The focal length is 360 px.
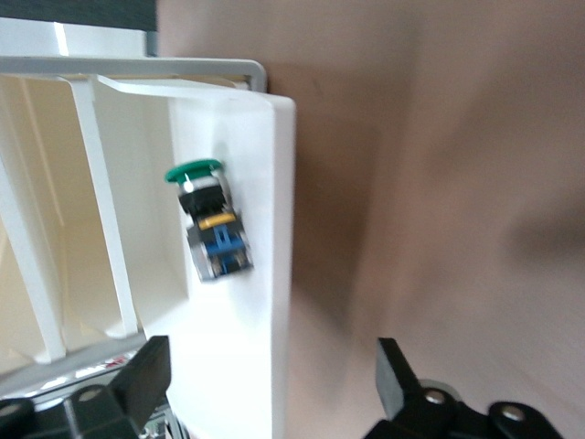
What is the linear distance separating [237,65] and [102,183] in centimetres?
15.3

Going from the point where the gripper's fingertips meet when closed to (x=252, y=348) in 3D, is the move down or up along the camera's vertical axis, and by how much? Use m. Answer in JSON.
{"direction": "down", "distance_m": 0.035}

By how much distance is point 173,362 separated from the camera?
1.270ft

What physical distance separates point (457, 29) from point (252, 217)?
0.506ft

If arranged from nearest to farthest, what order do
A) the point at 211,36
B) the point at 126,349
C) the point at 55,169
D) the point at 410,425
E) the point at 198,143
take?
1. the point at 410,425
2. the point at 198,143
3. the point at 126,349
4. the point at 211,36
5. the point at 55,169

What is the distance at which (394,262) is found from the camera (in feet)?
0.766

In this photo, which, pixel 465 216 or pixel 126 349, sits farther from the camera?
pixel 126 349

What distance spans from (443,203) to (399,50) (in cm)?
9.0

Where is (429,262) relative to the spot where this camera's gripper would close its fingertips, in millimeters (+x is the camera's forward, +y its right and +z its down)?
(44, 89, -39)

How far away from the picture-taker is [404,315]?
234 mm

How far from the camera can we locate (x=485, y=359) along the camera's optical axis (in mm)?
187

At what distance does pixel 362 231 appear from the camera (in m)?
0.257

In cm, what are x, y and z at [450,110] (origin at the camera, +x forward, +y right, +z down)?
(18.0, 7.9, -5.8)

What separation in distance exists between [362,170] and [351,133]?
0.028 metres

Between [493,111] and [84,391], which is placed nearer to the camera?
[84,391]

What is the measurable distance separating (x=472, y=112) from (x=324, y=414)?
0.314 metres

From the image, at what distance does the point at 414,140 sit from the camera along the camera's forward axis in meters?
0.203

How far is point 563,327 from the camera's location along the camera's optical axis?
15.2 cm

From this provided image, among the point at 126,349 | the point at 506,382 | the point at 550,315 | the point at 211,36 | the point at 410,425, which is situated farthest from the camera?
the point at 211,36

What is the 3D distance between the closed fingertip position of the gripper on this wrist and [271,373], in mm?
65

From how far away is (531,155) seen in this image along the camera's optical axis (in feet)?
0.496

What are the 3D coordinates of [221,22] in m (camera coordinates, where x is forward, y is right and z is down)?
(0.401, -0.084, -0.229)

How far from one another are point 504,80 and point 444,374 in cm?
16.5

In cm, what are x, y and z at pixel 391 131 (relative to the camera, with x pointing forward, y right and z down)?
(21.6, 5.9, -5.6)

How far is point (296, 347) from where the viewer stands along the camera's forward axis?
0.385m

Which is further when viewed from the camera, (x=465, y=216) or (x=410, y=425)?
(x=465, y=216)

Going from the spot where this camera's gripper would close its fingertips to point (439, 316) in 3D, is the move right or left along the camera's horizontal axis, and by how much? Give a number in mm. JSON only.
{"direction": "right", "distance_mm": 96}
